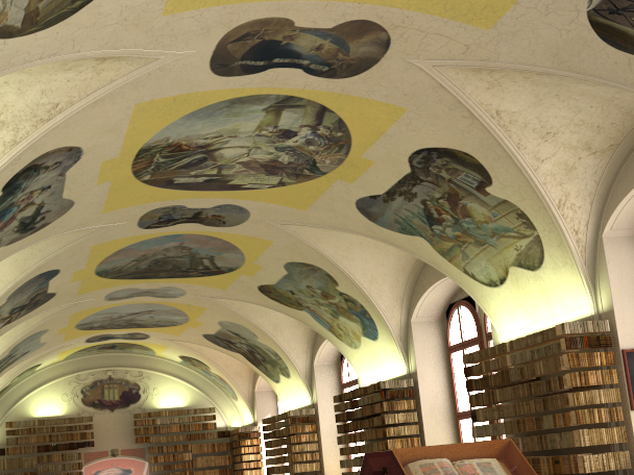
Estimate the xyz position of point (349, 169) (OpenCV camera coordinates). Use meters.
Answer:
(0.59, -1.23, 17.10)

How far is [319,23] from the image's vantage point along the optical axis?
12203 mm

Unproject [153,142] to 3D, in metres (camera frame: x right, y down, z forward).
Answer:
(-2.66, -1.55, 15.09)

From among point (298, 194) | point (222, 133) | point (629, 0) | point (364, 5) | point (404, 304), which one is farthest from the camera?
point (404, 304)

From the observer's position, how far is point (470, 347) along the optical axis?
71.9 ft

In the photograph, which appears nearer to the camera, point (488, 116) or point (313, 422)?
point (488, 116)

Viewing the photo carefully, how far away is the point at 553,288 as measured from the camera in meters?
16.7

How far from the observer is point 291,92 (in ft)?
46.6

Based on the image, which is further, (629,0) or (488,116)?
(488,116)

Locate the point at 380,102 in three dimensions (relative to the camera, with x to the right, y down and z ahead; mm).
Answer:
(960, -2061, 14518)

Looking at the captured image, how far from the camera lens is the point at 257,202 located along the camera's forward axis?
63.2 feet

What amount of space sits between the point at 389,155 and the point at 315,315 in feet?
33.2

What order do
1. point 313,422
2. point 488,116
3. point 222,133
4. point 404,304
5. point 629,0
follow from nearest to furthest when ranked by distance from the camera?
point 629,0
point 488,116
point 222,133
point 404,304
point 313,422

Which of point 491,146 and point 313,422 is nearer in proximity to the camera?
point 491,146

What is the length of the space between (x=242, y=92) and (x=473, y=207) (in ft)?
16.7

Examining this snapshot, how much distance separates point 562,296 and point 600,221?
5.03ft

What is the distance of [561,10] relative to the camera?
1162 cm

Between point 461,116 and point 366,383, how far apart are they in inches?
496

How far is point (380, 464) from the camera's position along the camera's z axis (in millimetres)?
9011

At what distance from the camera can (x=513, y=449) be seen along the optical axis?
344 inches

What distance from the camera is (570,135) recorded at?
14775 mm

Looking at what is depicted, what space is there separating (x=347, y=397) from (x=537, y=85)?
1284 centimetres

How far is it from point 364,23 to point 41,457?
28.1 metres
